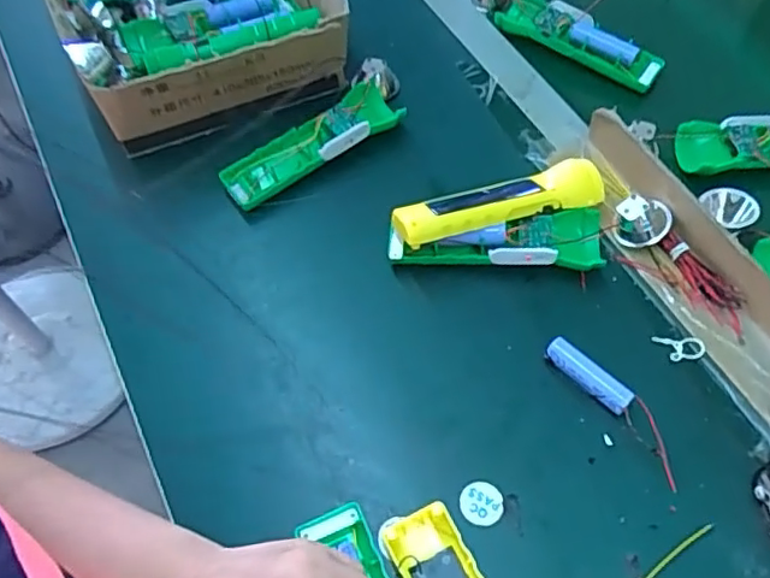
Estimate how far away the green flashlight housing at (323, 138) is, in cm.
59.4
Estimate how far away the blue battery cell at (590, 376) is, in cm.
48.3
